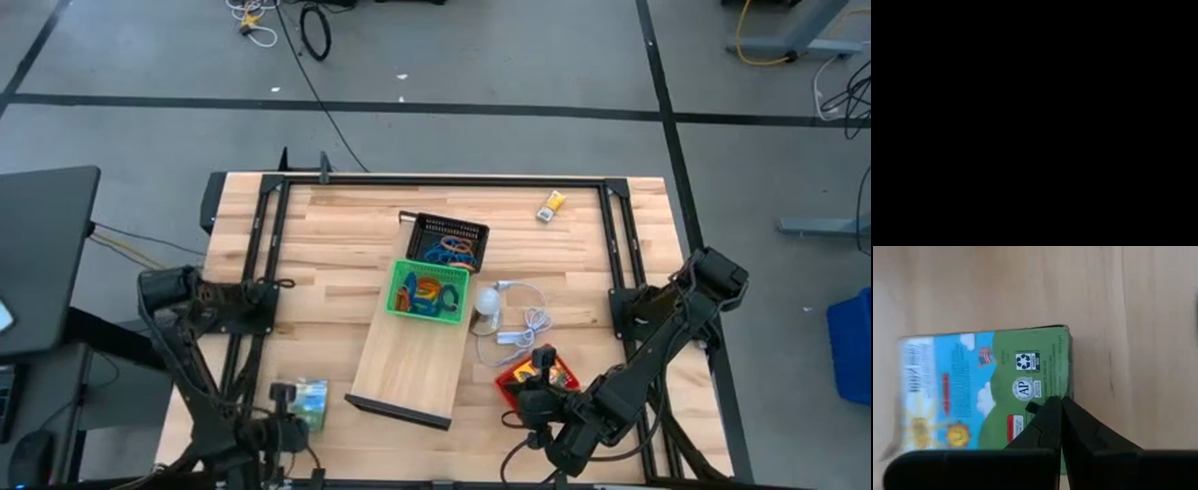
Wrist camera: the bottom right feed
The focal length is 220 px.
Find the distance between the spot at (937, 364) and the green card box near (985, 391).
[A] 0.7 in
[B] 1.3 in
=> [B] 1.3 in
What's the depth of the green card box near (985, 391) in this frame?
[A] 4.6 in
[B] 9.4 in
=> [A] 4.6 in
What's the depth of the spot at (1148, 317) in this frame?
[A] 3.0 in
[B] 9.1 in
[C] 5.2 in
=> [C] 5.2 in
